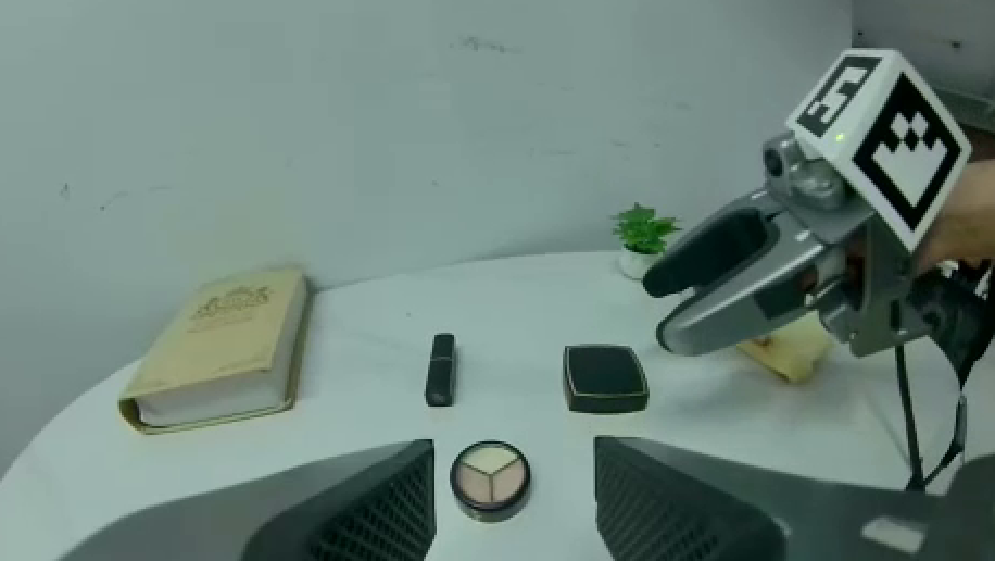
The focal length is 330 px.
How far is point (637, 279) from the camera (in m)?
0.464
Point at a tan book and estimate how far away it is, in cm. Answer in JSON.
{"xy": [224, 348], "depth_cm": 22.7}
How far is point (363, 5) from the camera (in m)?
0.300
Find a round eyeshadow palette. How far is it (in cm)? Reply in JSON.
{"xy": [492, 481], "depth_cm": 18.1}
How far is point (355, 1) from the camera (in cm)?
29.3
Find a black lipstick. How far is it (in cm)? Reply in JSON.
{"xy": [442, 368], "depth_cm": 26.5}
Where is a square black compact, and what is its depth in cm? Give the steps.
Position in the image: (605, 377)
Endpoints: (563, 379), (646, 379)
Size in the image = 646 - 563 = 83 px
Actual size ≈ 6.9 cm
Depth = focal length * actual size / size in the image = 330 * 6.9 / 83 = 27.4 cm
